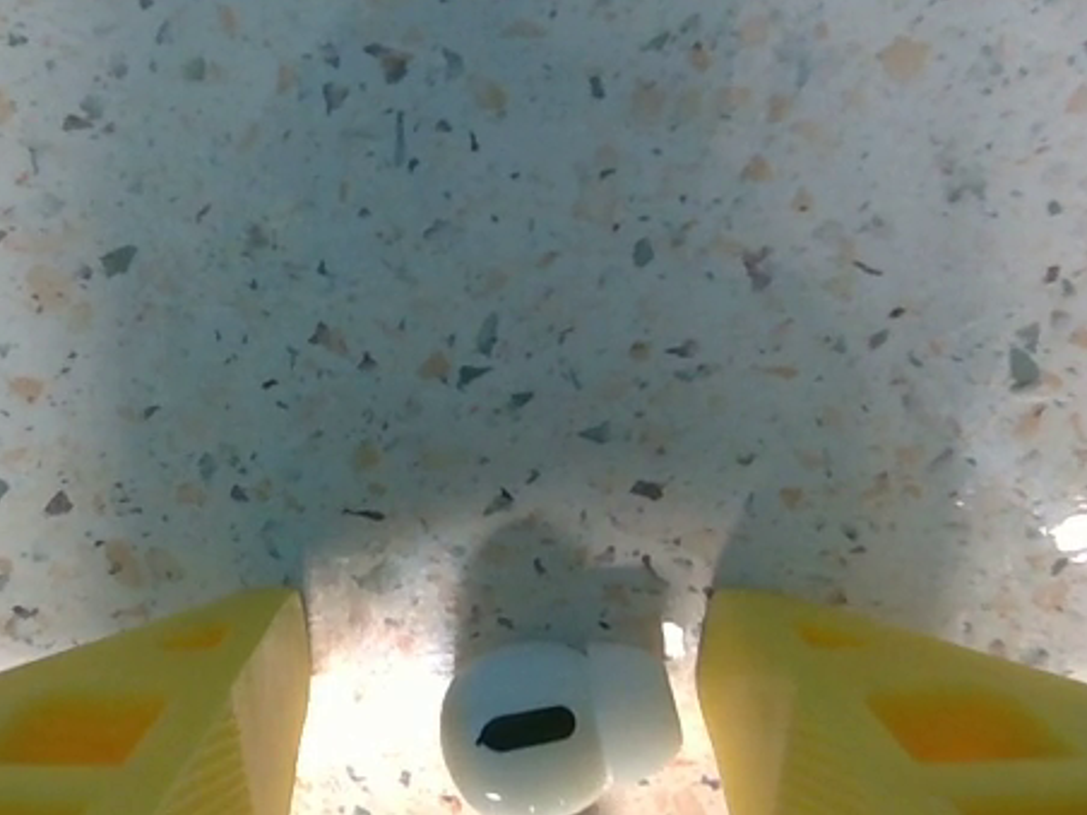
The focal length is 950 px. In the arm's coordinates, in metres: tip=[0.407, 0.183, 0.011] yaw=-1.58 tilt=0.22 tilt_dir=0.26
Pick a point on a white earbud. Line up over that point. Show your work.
White earbud: at (551, 734)
Going straight down, the gripper lands at: (508, 635)
Error right in the picture ≈ 0.004 m
Error up in the picture ≈ -0.001 m
Picture right, in the arm's axes = (cos(yaw), sin(yaw)) = (cos(-1.58), sin(-1.58)) = (-0.009, -1.000)
Picture up, in the arm's axes = (-sin(yaw), cos(yaw)) = (1.000, -0.009)
Move = error right · picture right + error up · picture up = 0.004 · (-0.009, -1.000) + (-0.001) · (1.000, -0.009) = (-0.001, -0.004) m
New position = tip + move = (0.407, 0.183) + (-0.001, -0.004) = (0.406, 0.179) m
Length of the move = √((-0.001)² + (-0.004)²) = 0.004 m
Lined up before the move (within 0.02 m)? 0.004 < 0.02, so yes
